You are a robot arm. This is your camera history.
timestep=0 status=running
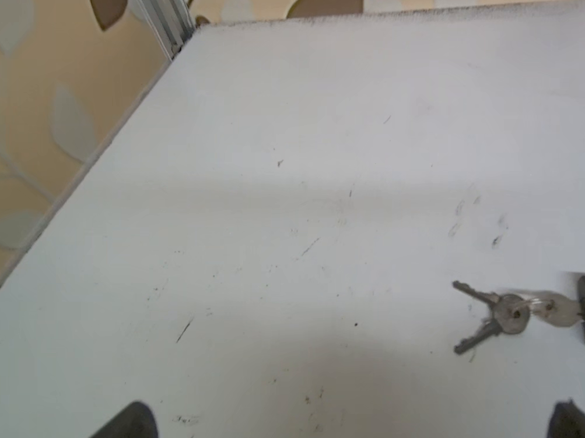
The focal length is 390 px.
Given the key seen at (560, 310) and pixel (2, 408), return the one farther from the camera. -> Pixel (2, 408).
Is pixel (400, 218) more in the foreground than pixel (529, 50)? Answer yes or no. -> Yes.
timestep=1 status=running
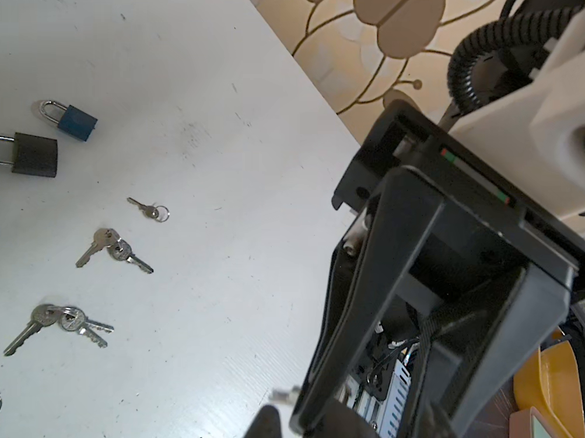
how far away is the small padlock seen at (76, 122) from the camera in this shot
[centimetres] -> Roughly 38.8 centimeters.
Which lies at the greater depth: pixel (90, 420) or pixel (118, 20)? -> Pixel (118, 20).
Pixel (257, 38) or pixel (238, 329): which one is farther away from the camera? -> Pixel (257, 38).
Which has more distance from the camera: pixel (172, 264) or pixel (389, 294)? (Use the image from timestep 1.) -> Pixel (172, 264).
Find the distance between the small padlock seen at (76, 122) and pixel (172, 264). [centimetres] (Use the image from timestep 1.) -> Roughly 14.8 centimeters.
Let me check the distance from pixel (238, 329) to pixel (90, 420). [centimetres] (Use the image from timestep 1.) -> Roughly 13.9 centimeters.
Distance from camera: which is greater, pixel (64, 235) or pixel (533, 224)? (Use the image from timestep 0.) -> Pixel (64, 235).
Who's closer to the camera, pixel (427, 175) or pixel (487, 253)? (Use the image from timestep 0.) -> Pixel (487, 253).
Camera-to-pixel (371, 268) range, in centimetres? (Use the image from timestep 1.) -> Roughly 11.9 centimeters.
